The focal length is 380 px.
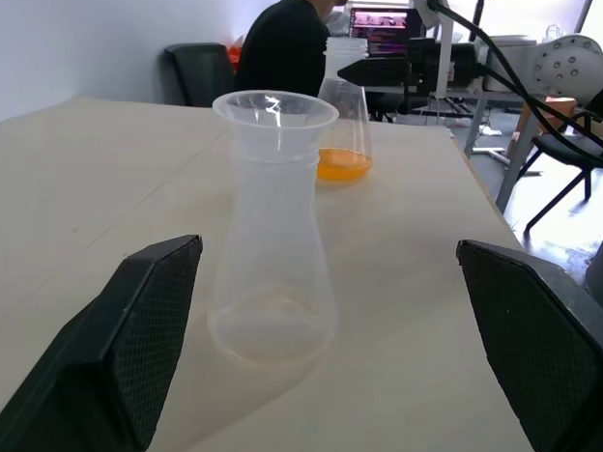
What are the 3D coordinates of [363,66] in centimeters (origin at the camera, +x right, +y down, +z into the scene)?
(5.7, -14.7, 34.7)

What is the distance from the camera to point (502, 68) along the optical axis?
339mm

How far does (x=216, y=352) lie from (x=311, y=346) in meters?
0.055

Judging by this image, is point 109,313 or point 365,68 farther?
point 365,68

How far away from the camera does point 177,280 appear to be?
3.27 inches

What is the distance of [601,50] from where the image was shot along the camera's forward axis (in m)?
0.334

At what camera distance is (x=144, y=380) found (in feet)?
0.216

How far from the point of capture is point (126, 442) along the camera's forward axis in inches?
2.50

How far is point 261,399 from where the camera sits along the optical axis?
0.196 metres

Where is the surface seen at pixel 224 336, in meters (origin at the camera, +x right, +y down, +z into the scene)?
(-0.046, 0.067, 0.229)

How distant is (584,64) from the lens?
0.329m

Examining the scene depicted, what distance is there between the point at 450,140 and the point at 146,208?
1.596 feet

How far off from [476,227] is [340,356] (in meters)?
0.224

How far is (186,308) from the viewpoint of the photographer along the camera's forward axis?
0.089m

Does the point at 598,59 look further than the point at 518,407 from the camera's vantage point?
Yes

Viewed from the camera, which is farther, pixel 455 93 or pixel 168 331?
pixel 455 93

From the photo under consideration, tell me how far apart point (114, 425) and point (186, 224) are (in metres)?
0.307

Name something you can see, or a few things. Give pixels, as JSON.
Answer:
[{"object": "funnel", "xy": [275, 111]}]
